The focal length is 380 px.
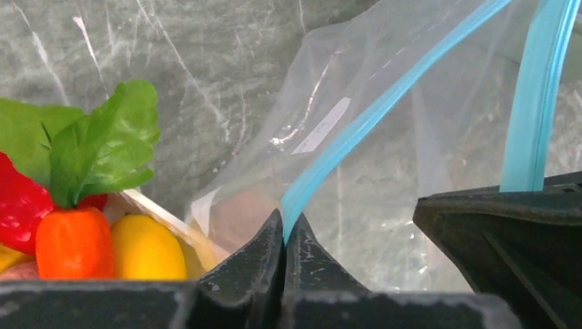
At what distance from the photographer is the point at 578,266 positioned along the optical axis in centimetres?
10.3

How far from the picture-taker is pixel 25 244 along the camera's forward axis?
0.259 m

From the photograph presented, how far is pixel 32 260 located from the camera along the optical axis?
0.282m

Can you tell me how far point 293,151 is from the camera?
1.247ft

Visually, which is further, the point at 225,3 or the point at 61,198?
the point at 225,3

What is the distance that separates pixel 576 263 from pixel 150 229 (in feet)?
0.873

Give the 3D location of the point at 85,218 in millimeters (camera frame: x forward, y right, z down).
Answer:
(245, -130, 34)

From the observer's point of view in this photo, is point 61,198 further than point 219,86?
No

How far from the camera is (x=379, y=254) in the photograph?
1.264 ft

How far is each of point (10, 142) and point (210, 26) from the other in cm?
23.0

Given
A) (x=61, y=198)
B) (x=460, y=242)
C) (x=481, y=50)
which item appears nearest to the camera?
(x=460, y=242)

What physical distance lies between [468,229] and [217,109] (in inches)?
11.48

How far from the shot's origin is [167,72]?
378 millimetres

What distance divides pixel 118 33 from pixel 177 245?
0.718 feet

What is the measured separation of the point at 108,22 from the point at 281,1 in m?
0.180

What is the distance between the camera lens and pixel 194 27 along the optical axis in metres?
0.396

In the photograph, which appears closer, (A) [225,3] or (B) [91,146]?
(B) [91,146]

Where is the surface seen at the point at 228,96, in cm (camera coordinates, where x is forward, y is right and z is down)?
(38.7, -6.2, -6.8)

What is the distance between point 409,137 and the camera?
42.5cm

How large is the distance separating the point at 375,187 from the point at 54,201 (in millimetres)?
286

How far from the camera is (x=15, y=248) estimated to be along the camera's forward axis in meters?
0.262

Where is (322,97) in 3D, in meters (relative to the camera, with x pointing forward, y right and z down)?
(0.404, 0.034, -0.070)

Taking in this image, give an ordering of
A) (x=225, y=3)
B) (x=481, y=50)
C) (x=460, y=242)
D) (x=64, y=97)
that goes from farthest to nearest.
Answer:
(x=481, y=50) > (x=225, y=3) > (x=64, y=97) > (x=460, y=242)
